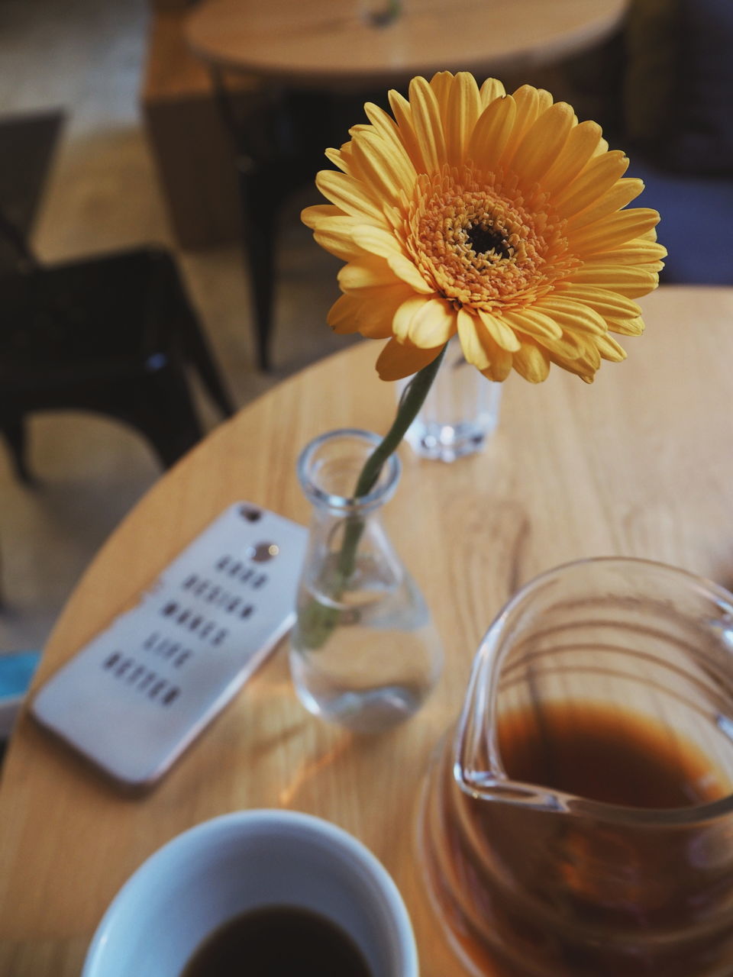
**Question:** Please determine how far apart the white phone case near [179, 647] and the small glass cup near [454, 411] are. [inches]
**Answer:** about 6.6 inches

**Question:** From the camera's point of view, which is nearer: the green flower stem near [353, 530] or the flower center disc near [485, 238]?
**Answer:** the flower center disc

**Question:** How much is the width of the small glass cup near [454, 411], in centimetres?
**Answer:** about 4.9 centimetres

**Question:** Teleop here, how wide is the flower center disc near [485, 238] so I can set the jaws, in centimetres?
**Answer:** about 4.0 centimetres

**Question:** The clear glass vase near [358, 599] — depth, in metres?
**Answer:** about 0.373 metres

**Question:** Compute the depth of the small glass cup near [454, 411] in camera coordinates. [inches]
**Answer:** about 20.0 inches

